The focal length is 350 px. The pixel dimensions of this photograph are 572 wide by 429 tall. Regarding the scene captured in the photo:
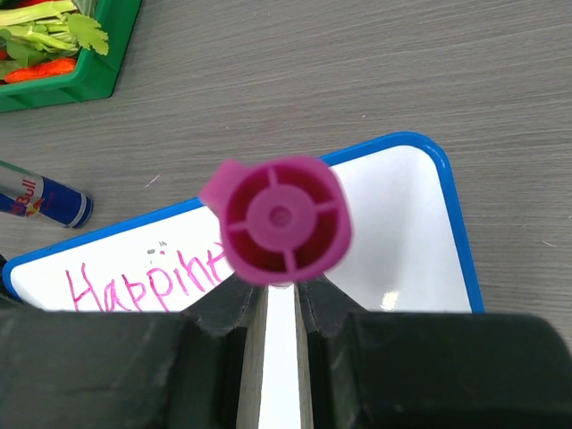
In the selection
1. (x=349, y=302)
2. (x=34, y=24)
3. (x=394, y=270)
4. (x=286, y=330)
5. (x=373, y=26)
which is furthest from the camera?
(x=34, y=24)

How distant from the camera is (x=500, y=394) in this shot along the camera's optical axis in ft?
0.098

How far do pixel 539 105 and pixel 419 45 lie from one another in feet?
0.386

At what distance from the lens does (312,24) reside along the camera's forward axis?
38.6cm

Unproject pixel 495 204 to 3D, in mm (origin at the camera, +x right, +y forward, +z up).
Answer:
(159, 266, 8)

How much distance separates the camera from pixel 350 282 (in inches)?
7.39

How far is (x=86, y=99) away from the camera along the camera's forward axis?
19.83 inches

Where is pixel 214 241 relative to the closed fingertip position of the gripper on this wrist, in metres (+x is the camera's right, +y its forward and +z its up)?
(-0.039, 0.052, 0.002)

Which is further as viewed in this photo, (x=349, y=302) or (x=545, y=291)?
(x=545, y=291)

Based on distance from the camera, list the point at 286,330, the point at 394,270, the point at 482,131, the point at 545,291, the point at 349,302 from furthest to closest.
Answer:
the point at 482,131 > the point at 545,291 > the point at 286,330 > the point at 394,270 > the point at 349,302

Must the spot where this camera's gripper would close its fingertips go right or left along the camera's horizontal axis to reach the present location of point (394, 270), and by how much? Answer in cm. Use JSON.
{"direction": "right", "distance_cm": 5.7}

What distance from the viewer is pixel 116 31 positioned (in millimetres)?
486

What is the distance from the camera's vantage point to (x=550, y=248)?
244 mm

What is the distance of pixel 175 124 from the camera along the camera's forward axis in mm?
428

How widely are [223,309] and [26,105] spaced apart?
2.142 feet

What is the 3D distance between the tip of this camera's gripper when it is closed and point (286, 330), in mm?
77

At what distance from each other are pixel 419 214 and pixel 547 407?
14.0 centimetres

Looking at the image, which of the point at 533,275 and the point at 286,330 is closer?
the point at 286,330

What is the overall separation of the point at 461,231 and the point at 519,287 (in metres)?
0.128

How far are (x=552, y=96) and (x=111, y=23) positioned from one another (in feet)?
1.719

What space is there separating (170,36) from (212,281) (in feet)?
1.346

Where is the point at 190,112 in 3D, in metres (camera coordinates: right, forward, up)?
(-0.117, 0.423, 0.124)

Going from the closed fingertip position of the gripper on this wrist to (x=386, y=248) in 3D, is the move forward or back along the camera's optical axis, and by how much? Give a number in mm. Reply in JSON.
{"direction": "forward", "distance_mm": 26}

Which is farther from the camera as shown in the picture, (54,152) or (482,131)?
(54,152)

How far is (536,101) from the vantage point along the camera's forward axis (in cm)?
27.4

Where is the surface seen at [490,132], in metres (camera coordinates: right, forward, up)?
(0.165, 0.281, 0.066)

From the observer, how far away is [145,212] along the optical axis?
408 mm
